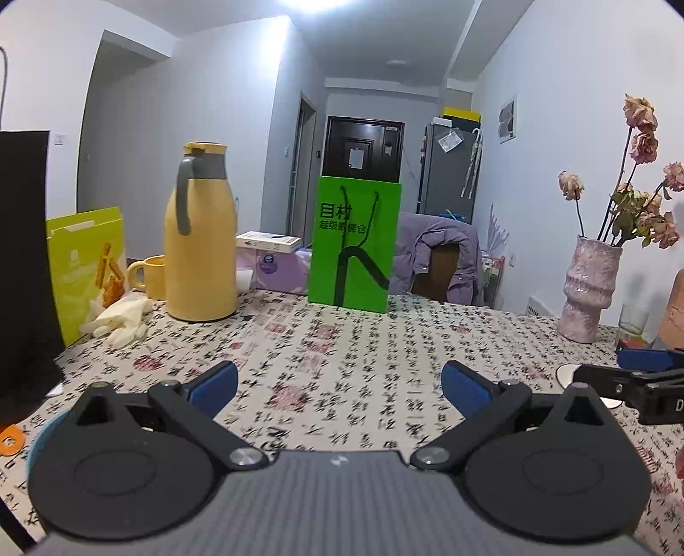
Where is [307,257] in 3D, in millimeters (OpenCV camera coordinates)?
(-73, -60, 700)

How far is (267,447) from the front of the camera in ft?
0.931

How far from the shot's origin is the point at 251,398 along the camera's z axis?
35.3 centimetres

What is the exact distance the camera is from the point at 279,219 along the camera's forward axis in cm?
340.6

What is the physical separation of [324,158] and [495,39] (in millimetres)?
3220

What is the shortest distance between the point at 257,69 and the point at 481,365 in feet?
10.066

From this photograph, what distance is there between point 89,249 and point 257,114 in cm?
263.9

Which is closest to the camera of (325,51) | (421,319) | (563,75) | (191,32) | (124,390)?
(124,390)

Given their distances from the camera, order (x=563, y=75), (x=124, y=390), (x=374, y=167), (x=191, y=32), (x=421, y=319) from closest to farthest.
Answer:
(x=124, y=390) → (x=421, y=319) → (x=563, y=75) → (x=191, y=32) → (x=374, y=167)

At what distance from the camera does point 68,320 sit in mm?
362

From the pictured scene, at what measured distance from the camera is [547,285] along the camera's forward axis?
1379mm

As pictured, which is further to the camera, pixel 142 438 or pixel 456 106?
pixel 456 106

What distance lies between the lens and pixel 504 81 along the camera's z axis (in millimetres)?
1993

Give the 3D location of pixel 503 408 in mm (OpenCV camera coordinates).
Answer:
(46, 35, 76)

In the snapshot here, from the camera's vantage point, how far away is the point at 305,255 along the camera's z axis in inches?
27.61

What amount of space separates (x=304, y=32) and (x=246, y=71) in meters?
0.902

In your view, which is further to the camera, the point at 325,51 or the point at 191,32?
the point at 325,51

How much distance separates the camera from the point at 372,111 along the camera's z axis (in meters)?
4.372

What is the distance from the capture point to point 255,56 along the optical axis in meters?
2.395

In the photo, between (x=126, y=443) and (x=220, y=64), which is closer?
(x=126, y=443)

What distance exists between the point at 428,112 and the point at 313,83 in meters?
1.811

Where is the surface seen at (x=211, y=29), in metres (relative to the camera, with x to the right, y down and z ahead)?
(-1.338, -2.654, 2.333)

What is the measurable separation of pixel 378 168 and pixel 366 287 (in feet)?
14.408
